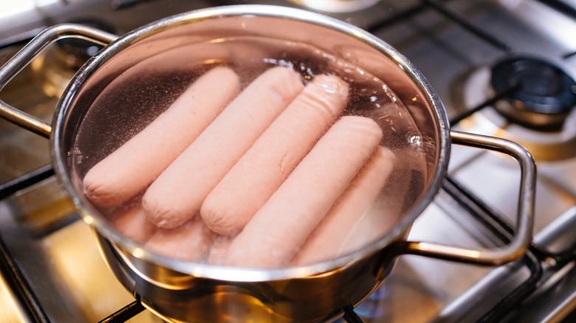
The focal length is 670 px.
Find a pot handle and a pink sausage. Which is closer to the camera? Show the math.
Pot handle: pixel (523, 210), depth ≈ 32.8 cm
Pink sausage: pixel (219, 148), depth ≈ 37.7 cm
Compare the depths: 32.8 < 37.7
Closer: pot handle
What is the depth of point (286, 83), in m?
0.419
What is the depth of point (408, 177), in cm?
39.0
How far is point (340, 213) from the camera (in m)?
0.369
